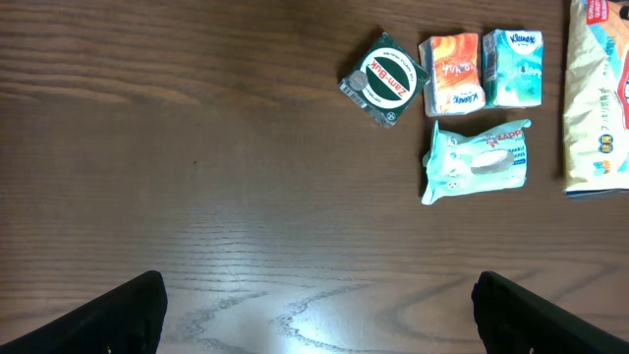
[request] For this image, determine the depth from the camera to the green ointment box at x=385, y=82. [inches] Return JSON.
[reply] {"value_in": 11.6}
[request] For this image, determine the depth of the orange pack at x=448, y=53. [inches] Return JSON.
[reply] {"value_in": 11.7}
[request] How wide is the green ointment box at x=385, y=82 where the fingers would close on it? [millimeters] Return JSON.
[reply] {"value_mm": 59}
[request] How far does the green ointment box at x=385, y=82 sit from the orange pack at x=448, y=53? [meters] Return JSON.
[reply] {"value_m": 0.066}
